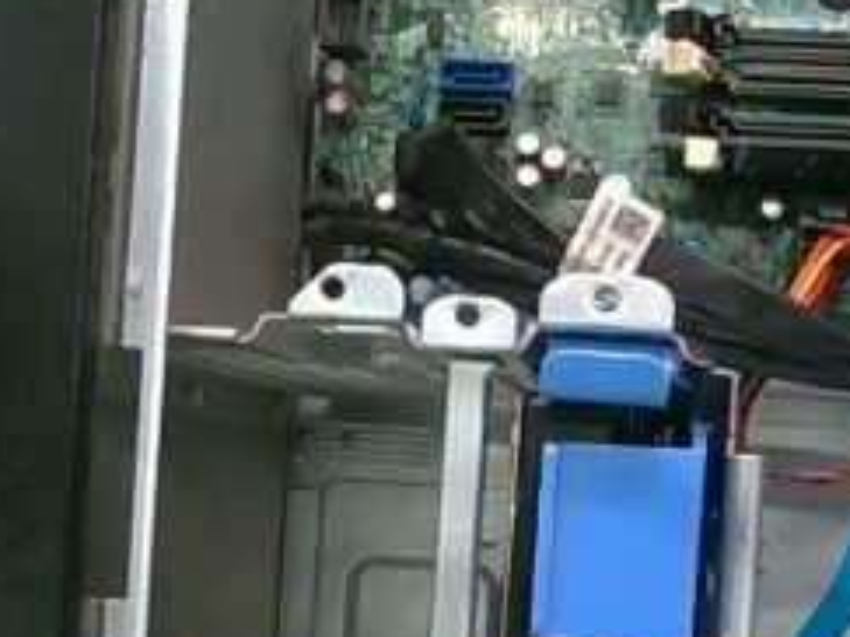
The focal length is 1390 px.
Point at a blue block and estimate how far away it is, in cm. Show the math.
Location: (620, 505)
Edges: (535, 542), (696, 552)
Size in the image = √((696 - 535)² + (552 - 542)²) = 161 px
True size ≈ 2.1 cm
Depth = focal length · true size / size in the image = 1390 · 2.1 / 161 = 18.1 cm
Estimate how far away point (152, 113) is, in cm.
17.8
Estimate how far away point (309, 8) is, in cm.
31.7
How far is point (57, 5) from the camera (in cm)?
17.2
